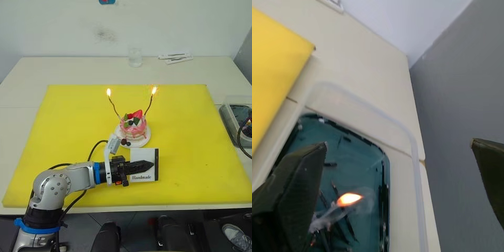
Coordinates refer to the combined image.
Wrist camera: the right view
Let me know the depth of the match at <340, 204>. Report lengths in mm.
237 mm
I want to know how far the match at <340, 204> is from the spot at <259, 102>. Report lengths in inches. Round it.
6 in
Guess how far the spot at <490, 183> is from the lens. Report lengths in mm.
84 mm
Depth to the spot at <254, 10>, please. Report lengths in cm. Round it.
33 cm
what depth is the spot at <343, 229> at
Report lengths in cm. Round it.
22 cm
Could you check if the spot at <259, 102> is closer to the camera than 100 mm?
nope
